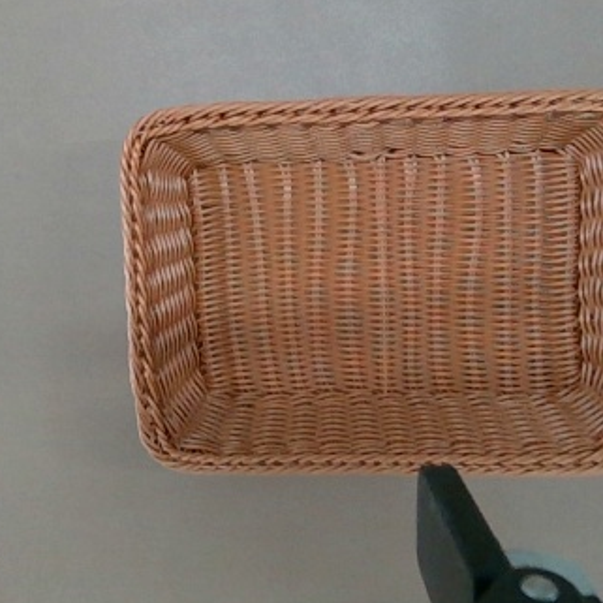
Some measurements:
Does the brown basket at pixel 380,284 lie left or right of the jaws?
The brown basket at pixel 380,284? right.

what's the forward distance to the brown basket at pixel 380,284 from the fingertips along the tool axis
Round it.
35 centimeters ahead.

